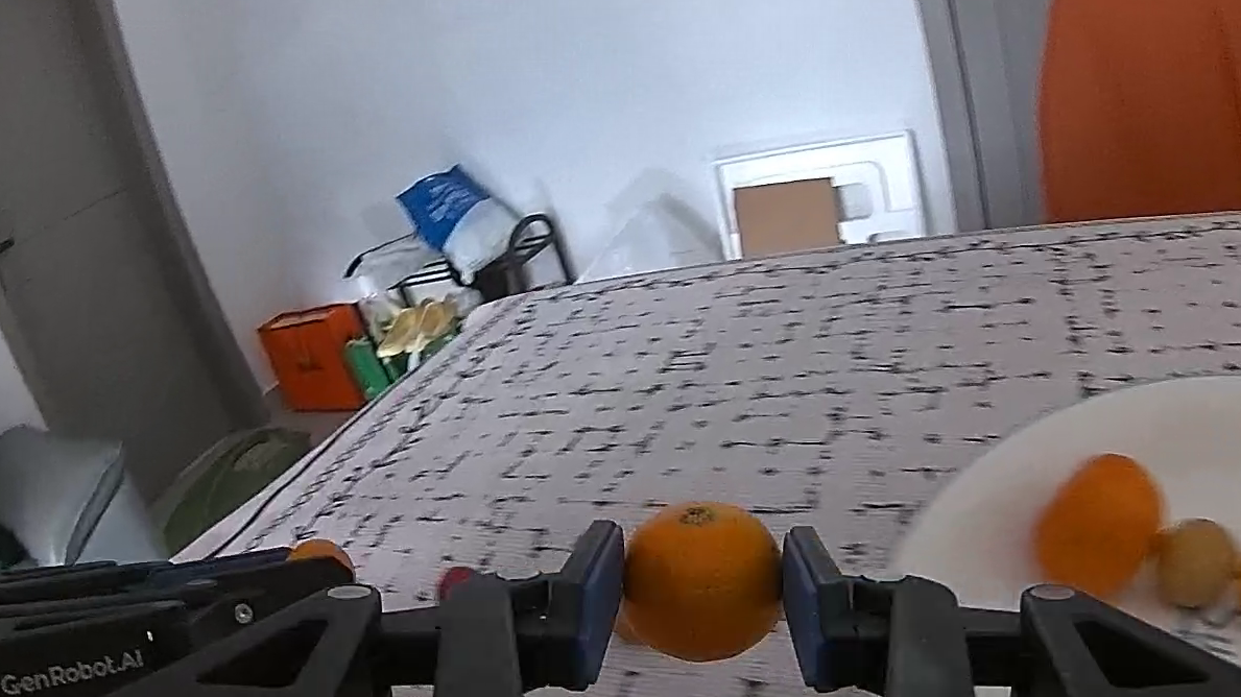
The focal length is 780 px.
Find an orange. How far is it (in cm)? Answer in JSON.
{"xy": [699, 585], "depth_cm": 13.1}
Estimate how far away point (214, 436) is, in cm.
242.1
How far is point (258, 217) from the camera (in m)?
2.30
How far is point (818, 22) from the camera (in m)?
1.57
